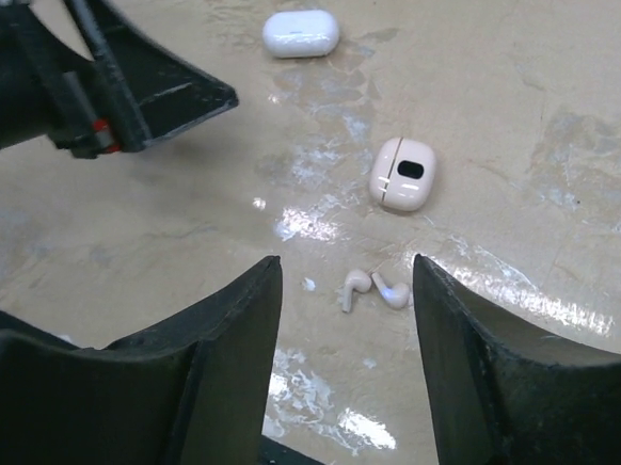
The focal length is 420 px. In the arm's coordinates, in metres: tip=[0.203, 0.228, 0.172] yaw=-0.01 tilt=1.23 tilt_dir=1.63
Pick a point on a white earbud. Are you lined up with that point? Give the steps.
White earbud: at (397, 294)
Where the gripper would land if lowered straight down: (388, 315)
Gap right in the image: about 0.007 m
Gap up in the image: about 0.012 m
Image right, in the arm's axes = (cos(yaw), sin(yaw)) = (cos(-0.01), sin(-0.01)) = (1.000, -0.010)
Image up, in the arm's axes = (-sin(yaw), cos(yaw)) = (0.010, 1.000)
Move = gap right * image right + gap up * image up = 0.007 * (1.000, -0.010) + 0.012 * (0.010, 1.000) = (0.007, 0.012) m
Goal = tip + move = (0.203, 0.228) + (0.007, 0.012) = (0.210, 0.240) m
Length of the move = sqrt(0.007^2 + 0.012^2) = 0.014 m
Lined up (within 0.02 m)? 0.014 < 0.02, so yes
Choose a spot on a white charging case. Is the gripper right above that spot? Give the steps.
White charging case: at (304, 33)
Where the gripper would land if lowered straight down: (388, 315)
Gap right in the image: about -0.060 m
Gap up in the image: about 0.225 m
Image right, in the arm's axes = (cos(yaw), sin(yaw)) = (cos(-0.01), sin(-0.01)) = (1.000, -0.010)
Image up, in the arm's axes = (-sin(yaw), cos(yaw)) = (0.010, 1.000)
Move = gap right * image right + gap up * image up = -0.060 * (1.000, -0.010) + 0.225 * (0.010, 1.000) = (-0.058, 0.226) m
Goal = tip + move = (0.203, 0.228) + (-0.058, 0.226) = (0.145, 0.454) m
Length of the move = sqrt((-0.058)^2 + 0.226^2) = 0.233 m
Lined up (within 0.02 m)? 0.233 >= 0.02, so no
